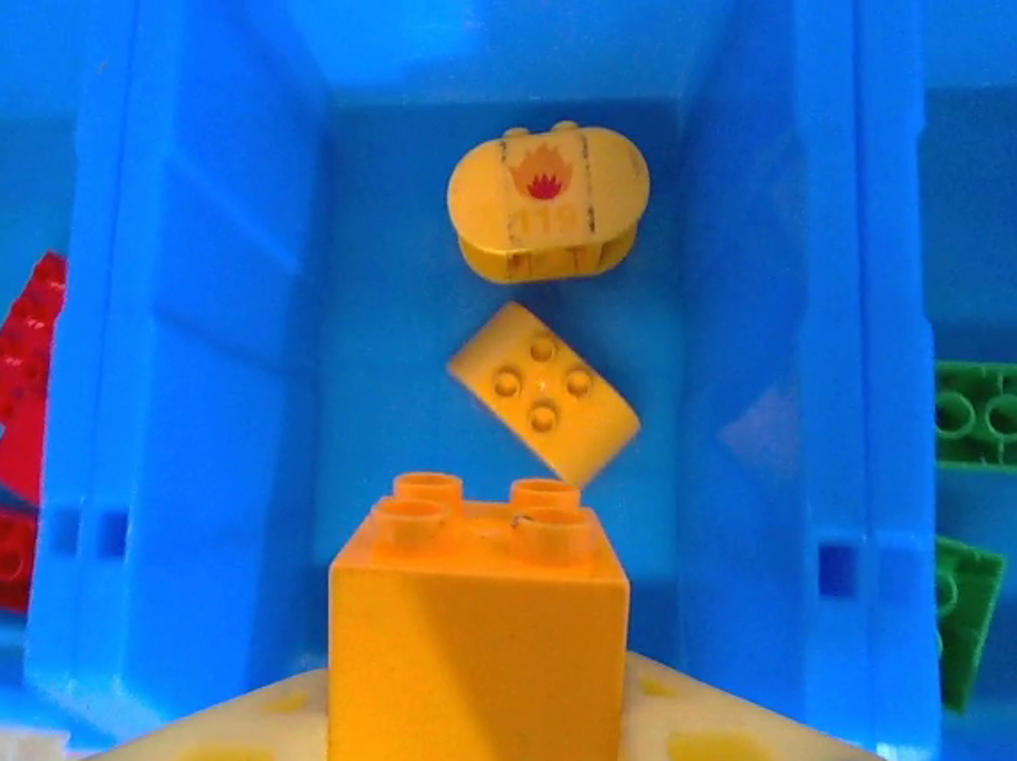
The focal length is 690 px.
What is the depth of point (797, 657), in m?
0.127
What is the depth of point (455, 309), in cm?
25.0
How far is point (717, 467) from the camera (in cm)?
19.0
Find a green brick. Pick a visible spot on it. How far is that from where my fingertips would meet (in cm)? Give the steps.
Where the fingertips would meet: pixel (467, 697), depth ≈ 9.3 cm
Green brick: pixel (971, 575), depth ≈ 20.1 cm
Forward = object depth − fingertip depth = 20.1 − 9.3 = 10.8 cm
Right of the fingertips ≈ 15.1 cm
Down from the fingertips ≈ 0.7 cm
Straight-line distance = √(forward² + right² + down²) = √(10.8² + 15.1² + 0.7²) = 18.6 cm
